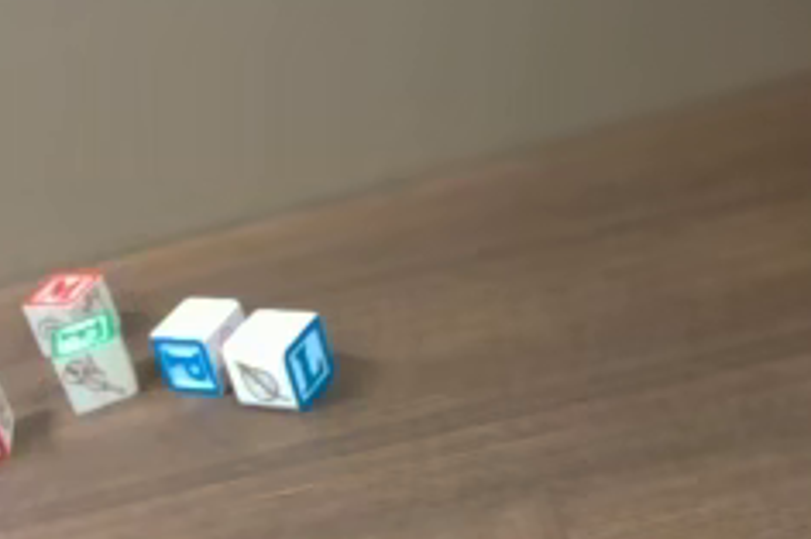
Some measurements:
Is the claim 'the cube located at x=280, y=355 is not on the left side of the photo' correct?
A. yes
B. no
B
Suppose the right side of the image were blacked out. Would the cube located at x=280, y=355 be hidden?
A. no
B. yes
A
